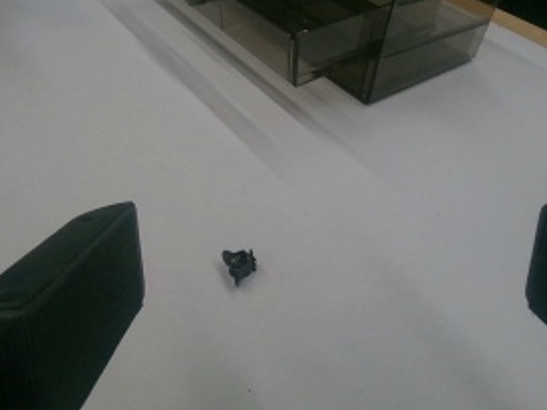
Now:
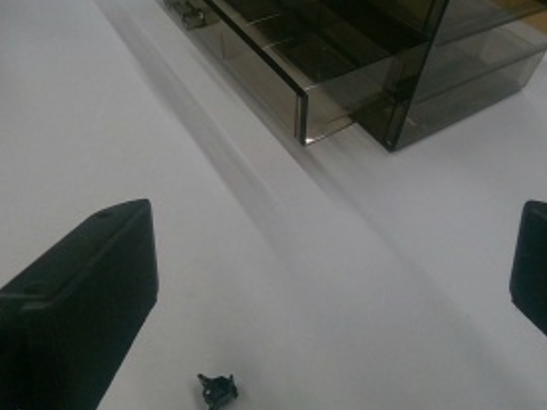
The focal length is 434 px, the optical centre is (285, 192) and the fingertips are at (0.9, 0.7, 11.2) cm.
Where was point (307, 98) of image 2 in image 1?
[298, 42]
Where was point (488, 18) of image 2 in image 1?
out of view
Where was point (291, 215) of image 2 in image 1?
[286, 148]
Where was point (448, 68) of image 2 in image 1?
[408, 33]
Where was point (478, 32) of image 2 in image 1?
out of view
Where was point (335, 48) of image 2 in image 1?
[314, 21]
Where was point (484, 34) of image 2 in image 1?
[435, 3]
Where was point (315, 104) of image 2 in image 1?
[304, 50]
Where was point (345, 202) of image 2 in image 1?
[332, 140]
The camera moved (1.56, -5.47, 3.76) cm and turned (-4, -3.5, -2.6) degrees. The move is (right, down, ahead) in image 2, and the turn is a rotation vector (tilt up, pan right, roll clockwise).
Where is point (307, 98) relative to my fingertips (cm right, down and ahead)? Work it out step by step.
Same point in image 1: (298, 42)
Lens distortion: small
Corrected for the turn = (298, 42) rotated by (4, 3.5, 2.6) degrees = (333, 8)
Parallax in y = 8 − 98 = -90 px
Pixels from centre = 8 − 192 = -184 px
Depth = (focal length × move down − pixels from centre × move ahead) / parallax = (434 × (-5.47) − (-184) × 3.76) / (-90) = (-2373.98 − (-691.84)) / (-90) = -1682.14 / (-90) = 18.7 cm
Right of the camera = (x − centre x) × depth / focal length = (307 − 285) × 18.7 / 434 = 0.9 cm
Down from the camera = (y − centre y) × depth / focal length = (98 − 192) × 18.7 / 434 = -4.1 cm
Offset = (right, down, depth) − fingertips = (0.9, -4.1, 18.7) − (0.9, 0.7, 11.2) = (0.0, -4.8, 7.5) cm
Between the fingers? no
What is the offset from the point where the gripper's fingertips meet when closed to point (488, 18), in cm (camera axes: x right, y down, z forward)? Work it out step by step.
Same point in image 1: out of view, so can't triangulate
Depth ≈ 21.6 cm
Right of the camera = (x − centre x) × depth / focal length = (488 − 285) × 21.6 / 434 = 10.1 cm
Down from the camera = (y − centre y) × depth / focal length = (18 − 192) × 21.6 / 434 = -8.7 cm
Offset = (right, down, depth) − fingertips = (10.1, -8.7, 21.6) − (0.9, 0.7, 11.2) = (9.2, -9.4, 10.4) cm
Between the fingers? no
